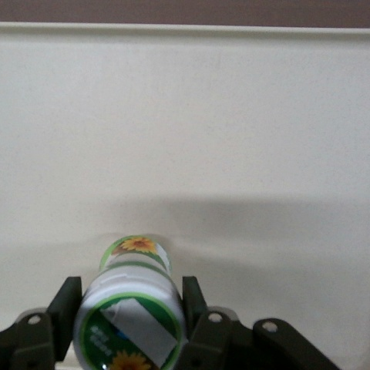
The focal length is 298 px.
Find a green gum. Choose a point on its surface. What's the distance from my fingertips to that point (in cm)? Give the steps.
Where the fingertips would meet: at (133, 287), depth ≈ 15.5 cm
Green gum: at (129, 316), depth ≈ 13.2 cm
Forward = object depth - fingertip depth = 13.2 - 15.5 = -2.3 cm
Right of the fingertips ≈ 0.0 cm
Down from the fingertips ≈ 0.5 cm
Straight-line distance = sqrt(forward^2 + right^2 + down^2) = sqrt((-2.3)^2 + 0.0^2 + 0.5^2) = 2.4 cm
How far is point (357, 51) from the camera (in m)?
0.213
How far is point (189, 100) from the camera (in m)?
0.222
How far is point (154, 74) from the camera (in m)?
0.220
